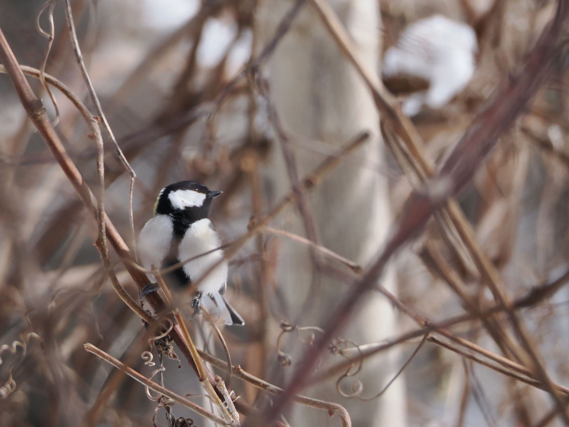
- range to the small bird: 53.5 cm
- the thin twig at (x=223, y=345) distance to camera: 47.6 cm
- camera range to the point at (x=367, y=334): 72.5 cm
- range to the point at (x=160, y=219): 53.7 cm
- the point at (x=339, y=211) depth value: 77.3 cm
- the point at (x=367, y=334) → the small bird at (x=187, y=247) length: 25.7 cm
